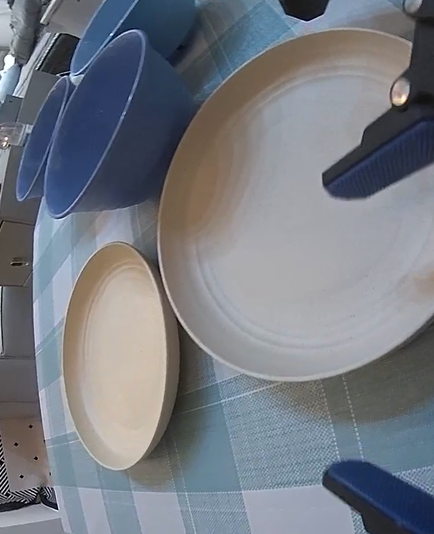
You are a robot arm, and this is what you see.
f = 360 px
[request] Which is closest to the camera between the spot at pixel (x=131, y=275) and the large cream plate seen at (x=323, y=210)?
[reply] The large cream plate seen at (x=323, y=210) is the nearer one.
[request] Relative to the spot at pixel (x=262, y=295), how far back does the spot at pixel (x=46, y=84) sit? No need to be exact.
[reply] Around 89 cm, I think.
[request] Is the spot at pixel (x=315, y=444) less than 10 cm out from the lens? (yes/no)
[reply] No.
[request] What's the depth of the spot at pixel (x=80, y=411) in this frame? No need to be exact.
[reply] Approximately 33 cm.
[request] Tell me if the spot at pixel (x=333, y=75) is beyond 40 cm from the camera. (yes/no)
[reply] No.
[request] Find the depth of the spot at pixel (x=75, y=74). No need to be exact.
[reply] Roughly 32 cm.
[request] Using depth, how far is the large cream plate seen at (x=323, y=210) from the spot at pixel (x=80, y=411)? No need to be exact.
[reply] Straight line: 30 cm.
